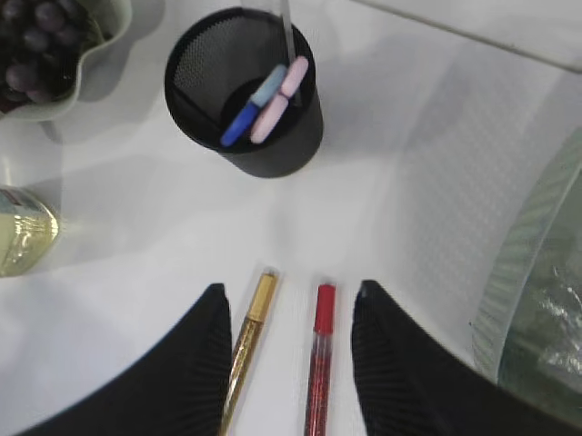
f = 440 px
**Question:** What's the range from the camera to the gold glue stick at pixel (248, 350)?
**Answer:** 312 millimeters

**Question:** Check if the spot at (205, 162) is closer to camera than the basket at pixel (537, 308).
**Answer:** No

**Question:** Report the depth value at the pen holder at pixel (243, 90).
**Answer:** 327 millimeters

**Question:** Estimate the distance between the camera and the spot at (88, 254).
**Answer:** 346 millimeters

